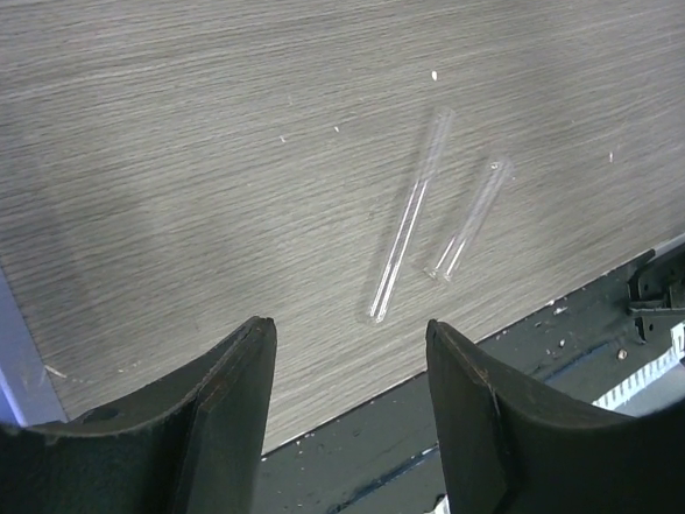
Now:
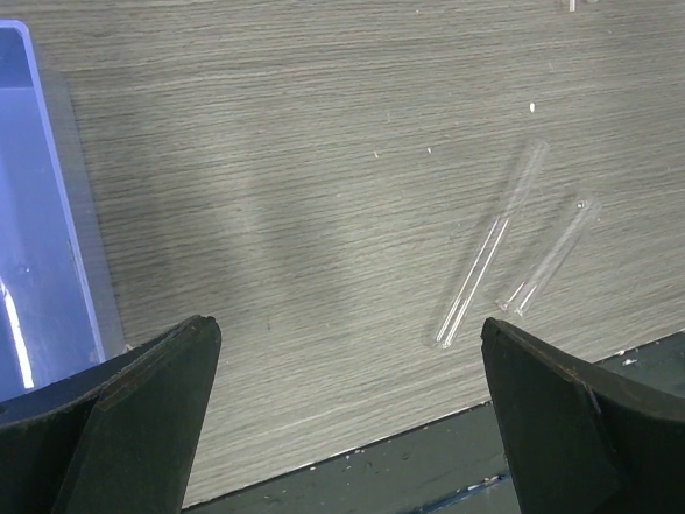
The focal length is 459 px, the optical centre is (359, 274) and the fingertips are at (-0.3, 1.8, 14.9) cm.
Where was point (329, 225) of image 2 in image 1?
[244, 216]
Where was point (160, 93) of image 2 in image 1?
[38, 99]
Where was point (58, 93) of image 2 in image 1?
out of view
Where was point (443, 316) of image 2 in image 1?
[374, 291]
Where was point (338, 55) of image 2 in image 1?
[228, 41]
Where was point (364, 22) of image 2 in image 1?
[250, 5]
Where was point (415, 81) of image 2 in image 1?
[312, 60]
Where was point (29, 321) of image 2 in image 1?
out of view
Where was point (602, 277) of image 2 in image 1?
[524, 234]
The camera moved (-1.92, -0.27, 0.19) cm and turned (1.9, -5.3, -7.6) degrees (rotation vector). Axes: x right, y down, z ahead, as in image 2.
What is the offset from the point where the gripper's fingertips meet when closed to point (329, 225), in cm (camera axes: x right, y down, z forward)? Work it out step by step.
Same point in image 1: (244, 216)
Lens distortion: small
Corrected for the turn = (244, 216) rotated by (-1.9, 5.3, 7.6) degrees = (296, 221)
Disparity in x = 296 - 329 = -33 px
Pixels from centre = 296 - 359 = -63 px
Depth = (focal length * move right - pixels from centre * move ahead) / disparity = (459 * (-1.92) - (-63) * 0.19) / (-33) = (-881.28 - (-11.97)) / (-33) = -869.31 / (-33) = 26.3 cm
Right of the camera = (x - centre x) * depth / focal length = (329 - 359) * 26.3 / 459 = -1.7 cm
Down from the camera = (y - centre y) * depth / focal length = (225 - 274) * 26.3 / 459 = -2.8 cm
Offset = (right, down, depth) - fingertips = (-1.7, -2.8, 26.3) - (-0.3, 1.8, 14.9) = (-1.4, -4.6, 11.4) cm
Would the fingertips close on that exact spot? no
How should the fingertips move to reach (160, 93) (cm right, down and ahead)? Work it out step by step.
Same point in image 1: (38, 99)
Lens distortion: small
Corrected for the turn = (38, 99) rotated by (-1.9, 5.3, 7.6) degrees = (124, 90)
Disparity in x = 124 - 160 = -36 px
Pixels from centre = 124 - 359 = -235 px
Depth = (focal length * move right - pixels from centre * move ahead) / disparity = (459 * (-1.92) - (-235) * 0.19) / (-36) = (-881.28 - (-44.65)) / (-36) = -836.63 / (-36) = 23.2 cm
Right of the camera ~ -10.2 cm
Down from the camera ~ -9.2 cm
Offset = (right, down, depth) - fingertips = (-10.2, -9.2, 23.2) - (-0.3, 1.8, 14.9) = (-9.9, -11.0, 8.3) cm
Would the fingertips close on that exact spot? no
